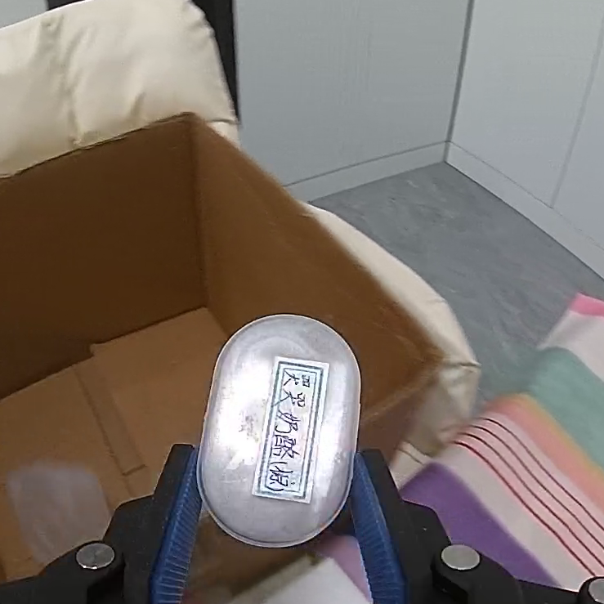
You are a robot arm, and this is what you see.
to bring the label to the striped cloth at x=579, y=475, closer to camera or farther from camera? farther
To get to the label, must the striped cloth at x=579, y=475 move right or left in the picture? left
For grasp planning: is the width of the label less than 3 centimeters? yes
